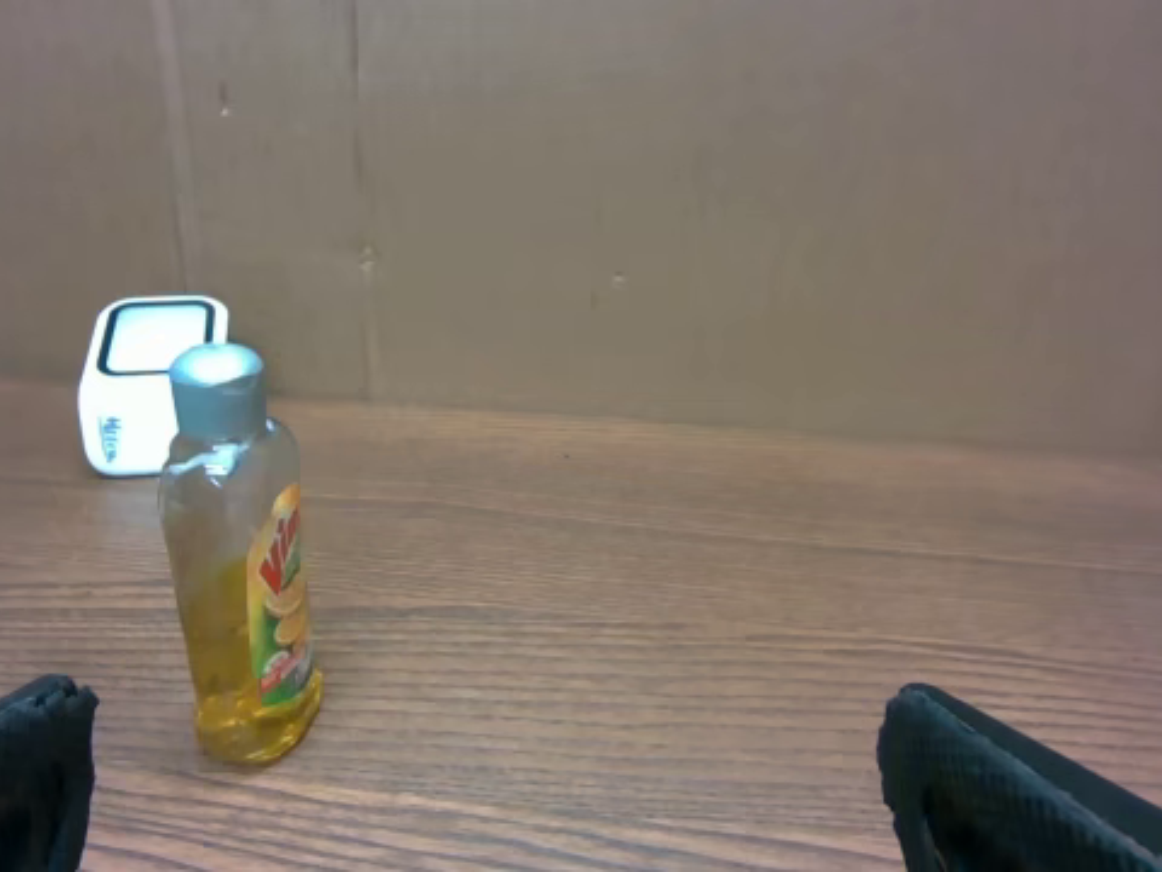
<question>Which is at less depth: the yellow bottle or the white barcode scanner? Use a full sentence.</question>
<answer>Comparing the yellow bottle with the white barcode scanner, the nearer to the camera is the yellow bottle.</answer>
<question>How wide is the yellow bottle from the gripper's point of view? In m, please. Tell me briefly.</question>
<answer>The yellow bottle is approximately 0.046 m in width.</answer>
